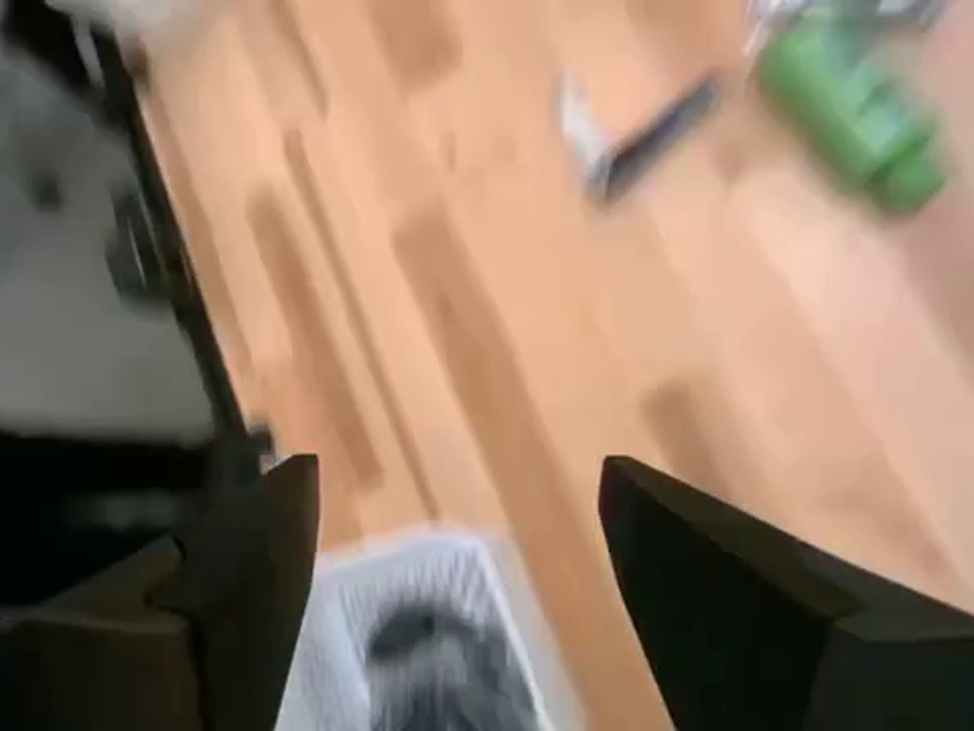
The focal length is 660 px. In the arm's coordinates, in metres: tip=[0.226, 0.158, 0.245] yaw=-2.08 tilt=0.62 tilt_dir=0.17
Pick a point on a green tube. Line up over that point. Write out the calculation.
Green tube: pixel (837, 92)
Spot straight below the gripper: (622, 457)
Offset right in the image ≈ 0.101 m
Offset up in the image ≈ 0.165 m
Image right, in the arm's axes = (cos(yaw), sin(yaw)) = (cos(-2.08), sin(-2.08)) = (-0.487, -0.873)
Image up, in the arm's axes = (-sin(yaw), cos(yaw)) = (0.873, -0.487)
Move = offset right · image right + offset up · image up = 0.101 · (-0.487, -0.873) + 0.165 · (0.873, -0.487) = (0.095, -0.169) m
New position = tip + move = (0.226, 0.158) + (0.095, -0.169) = (0.321, -0.011) m
Distance to move = √(0.095² + (-0.169)²) = 0.194 m
Lined up already (within 0.02 m)? 0.194 ≥ 0.02, so no
